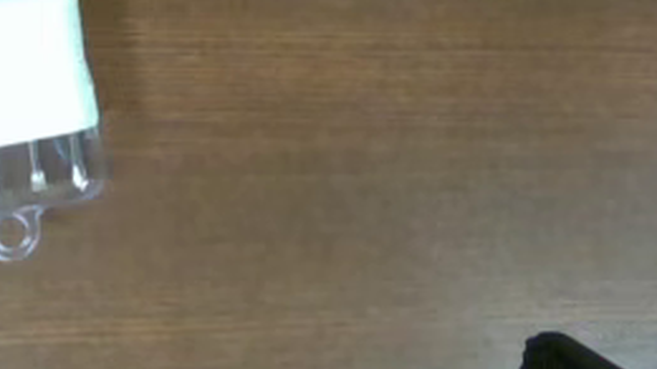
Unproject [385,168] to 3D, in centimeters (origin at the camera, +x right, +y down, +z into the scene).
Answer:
(2.0, -0.7, 31.9)

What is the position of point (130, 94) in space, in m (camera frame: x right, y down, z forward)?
(-0.074, -0.033, 0.296)

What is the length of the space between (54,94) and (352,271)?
13.0cm

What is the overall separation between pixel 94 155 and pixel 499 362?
0.174 meters

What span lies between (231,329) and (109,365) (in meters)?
0.047

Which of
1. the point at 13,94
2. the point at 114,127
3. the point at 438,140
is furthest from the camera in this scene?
the point at 438,140

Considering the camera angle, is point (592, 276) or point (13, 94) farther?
point (592, 276)

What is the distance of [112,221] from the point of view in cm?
30.1

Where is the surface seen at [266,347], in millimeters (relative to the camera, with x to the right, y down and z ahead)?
(-25, 61, 320)

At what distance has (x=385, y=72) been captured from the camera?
313mm

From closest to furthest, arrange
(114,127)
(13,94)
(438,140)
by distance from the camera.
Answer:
(13,94) → (114,127) → (438,140)

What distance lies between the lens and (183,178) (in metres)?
0.304

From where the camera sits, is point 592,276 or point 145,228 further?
point 592,276

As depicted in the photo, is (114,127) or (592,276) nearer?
(114,127)

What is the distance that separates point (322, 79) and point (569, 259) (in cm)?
11.8

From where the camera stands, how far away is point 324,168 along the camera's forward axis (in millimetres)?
314

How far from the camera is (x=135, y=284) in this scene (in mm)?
306

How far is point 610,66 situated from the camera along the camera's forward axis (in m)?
0.330

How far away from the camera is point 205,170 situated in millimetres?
305

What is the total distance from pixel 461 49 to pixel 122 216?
142 mm

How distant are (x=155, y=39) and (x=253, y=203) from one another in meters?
0.071

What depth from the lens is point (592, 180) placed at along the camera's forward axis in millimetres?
335

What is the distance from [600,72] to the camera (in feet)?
1.081
